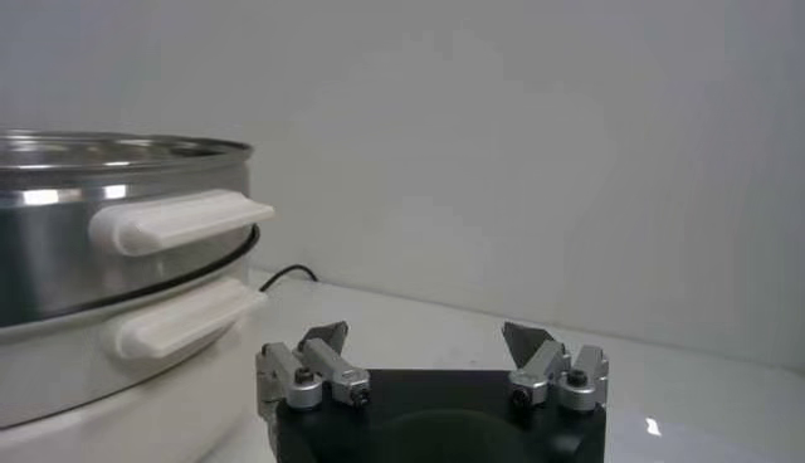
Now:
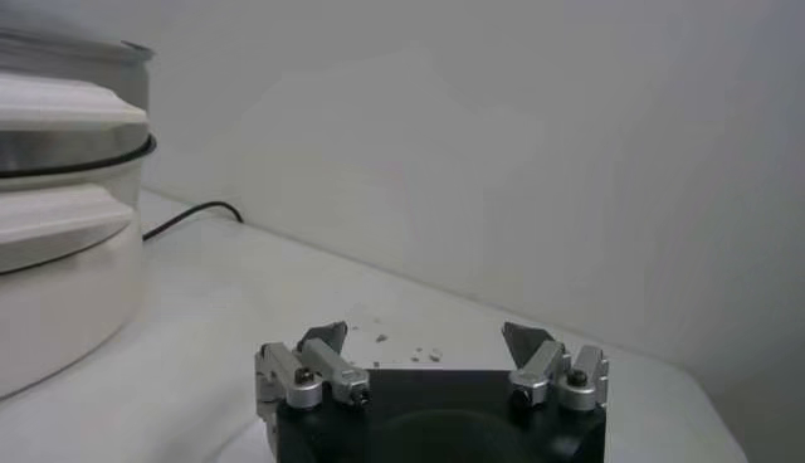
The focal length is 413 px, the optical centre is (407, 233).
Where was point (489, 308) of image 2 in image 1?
[571, 331]
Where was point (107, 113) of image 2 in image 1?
[247, 217]
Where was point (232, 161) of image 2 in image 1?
[301, 224]
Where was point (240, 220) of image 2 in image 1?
[315, 279]
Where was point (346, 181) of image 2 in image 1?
[413, 228]
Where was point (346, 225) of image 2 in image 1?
[418, 270]
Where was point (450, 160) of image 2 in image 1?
[514, 194]
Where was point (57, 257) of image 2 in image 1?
[203, 346]
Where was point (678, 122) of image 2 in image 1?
[746, 124]
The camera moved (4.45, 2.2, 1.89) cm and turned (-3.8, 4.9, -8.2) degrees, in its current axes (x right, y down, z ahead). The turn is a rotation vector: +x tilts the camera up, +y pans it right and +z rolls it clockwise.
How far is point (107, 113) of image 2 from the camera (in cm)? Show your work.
Match in image 1: (247, 217)
Lens distortion: small
Corrected for the turn = (247, 217) rotated by (3.8, -4.9, 8.2) degrees = (210, 162)
Shift in x = 210 - 107 = 103 px
Pixels from centre = 210 - 407 = -197 px
Depth = (focal length * move right - pixels from centre * move ahead) / shift = (413 * 4.45 - (-197) * 1.89) / 103 = (1837.85 - (-372.33)) / 103 = 2210.18 / 103 = 21.5 cm
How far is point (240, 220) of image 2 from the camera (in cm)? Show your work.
Match in image 1: (315, 279)
Lens distortion: small
Corrected for the turn = (315, 279) rotated by (3.8, -4.9, 8.2) degrees = (274, 236)
Shift in x = 274 - 240 = 34 px
Pixels from centre = 274 - 407 = -133 px
Depth = (focal length * move right - pixels from centre * move ahead) / shift = (413 * 4.45 - (-133) * 1.89) / 34 = (1837.85 - (-251.37)) / 34 = 2089.22 / 34 = 61.4 cm
